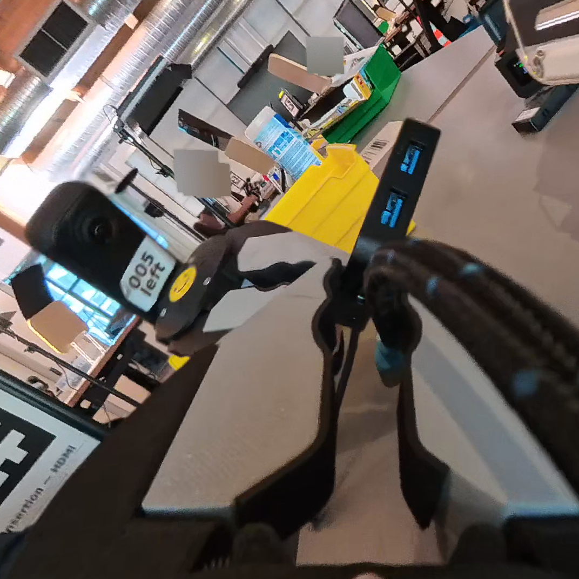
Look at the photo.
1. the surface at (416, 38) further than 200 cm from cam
yes
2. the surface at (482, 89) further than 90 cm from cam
no
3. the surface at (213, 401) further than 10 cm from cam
no
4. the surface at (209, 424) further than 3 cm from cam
yes
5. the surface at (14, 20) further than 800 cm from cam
no
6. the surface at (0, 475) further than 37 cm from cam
yes
